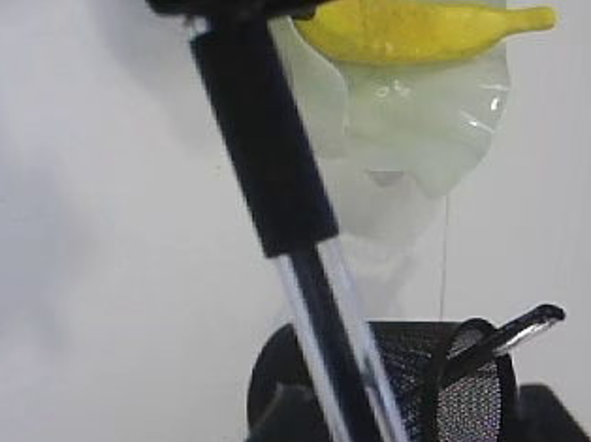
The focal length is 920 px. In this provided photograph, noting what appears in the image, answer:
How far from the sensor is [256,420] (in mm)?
441

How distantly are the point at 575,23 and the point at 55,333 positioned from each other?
2.022 ft

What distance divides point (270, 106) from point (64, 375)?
278 mm

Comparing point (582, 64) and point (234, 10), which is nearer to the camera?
point (234, 10)

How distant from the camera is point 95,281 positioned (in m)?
0.380

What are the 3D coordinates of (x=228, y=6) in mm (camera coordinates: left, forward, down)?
(8, 109, -25)

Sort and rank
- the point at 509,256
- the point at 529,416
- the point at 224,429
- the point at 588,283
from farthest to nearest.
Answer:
the point at 588,283, the point at 509,256, the point at 224,429, the point at 529,416

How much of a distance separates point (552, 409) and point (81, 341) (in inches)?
11.45

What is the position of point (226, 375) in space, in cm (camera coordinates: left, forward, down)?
(3.1, 43.5, 7.1)

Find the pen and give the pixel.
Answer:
[352,427]

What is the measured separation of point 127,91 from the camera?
0.401 metres

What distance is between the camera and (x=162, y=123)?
0.415 meters

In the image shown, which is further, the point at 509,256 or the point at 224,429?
the point at 509,256

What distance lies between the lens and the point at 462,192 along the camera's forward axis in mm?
634

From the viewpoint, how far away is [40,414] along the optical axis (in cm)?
35.6

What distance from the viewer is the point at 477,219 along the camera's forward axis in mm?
649

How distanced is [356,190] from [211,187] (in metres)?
0.122

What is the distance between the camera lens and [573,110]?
0.810 meters
